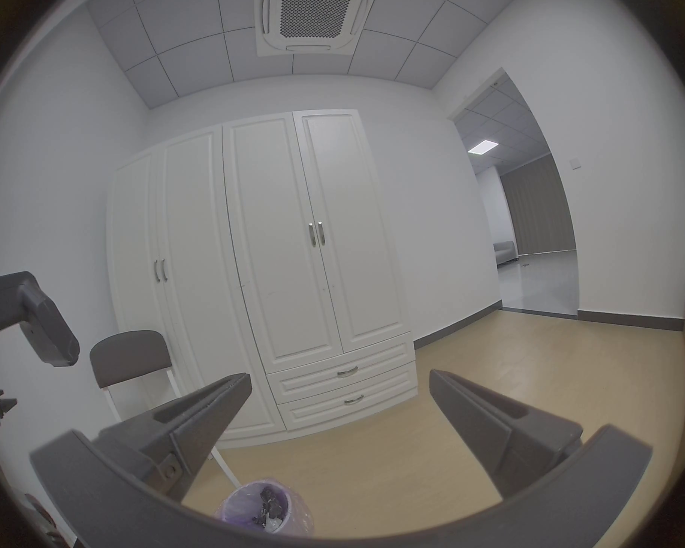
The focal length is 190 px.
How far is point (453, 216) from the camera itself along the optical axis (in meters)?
1.768

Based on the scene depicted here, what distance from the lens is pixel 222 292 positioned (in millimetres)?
798

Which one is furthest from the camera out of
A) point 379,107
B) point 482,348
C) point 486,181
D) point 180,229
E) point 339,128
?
point 486,181

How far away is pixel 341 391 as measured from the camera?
3.023 ft

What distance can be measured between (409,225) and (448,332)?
1102mm

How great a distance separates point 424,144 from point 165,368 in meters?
2.666

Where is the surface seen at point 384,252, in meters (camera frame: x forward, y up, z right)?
(0.992, 0.113, 0.219)

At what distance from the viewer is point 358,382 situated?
0.943 meters

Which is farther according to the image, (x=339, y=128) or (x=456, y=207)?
(x=456, y=207)

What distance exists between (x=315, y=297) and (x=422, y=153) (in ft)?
5.837

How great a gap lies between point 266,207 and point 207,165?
410 mm

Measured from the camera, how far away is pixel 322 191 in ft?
3.014

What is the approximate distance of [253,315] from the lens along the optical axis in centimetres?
83.2

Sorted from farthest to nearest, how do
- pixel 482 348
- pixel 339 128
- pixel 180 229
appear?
pixel 482 348, pixel 339 128, pixel 180 229

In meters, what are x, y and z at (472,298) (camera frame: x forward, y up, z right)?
(1.829, -0.252, 1.375)

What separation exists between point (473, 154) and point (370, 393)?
16.757 feet

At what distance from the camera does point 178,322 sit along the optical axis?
73.6 cm

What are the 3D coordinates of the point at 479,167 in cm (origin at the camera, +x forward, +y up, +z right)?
(412.3, 280.8, 363.2)

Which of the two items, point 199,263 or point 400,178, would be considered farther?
point 400,178

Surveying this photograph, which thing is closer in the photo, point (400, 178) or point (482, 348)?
point (482, 348)

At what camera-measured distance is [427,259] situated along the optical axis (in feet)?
5.501

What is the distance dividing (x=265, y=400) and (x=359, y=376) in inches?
19.74

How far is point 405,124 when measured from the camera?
164.6 centimetres
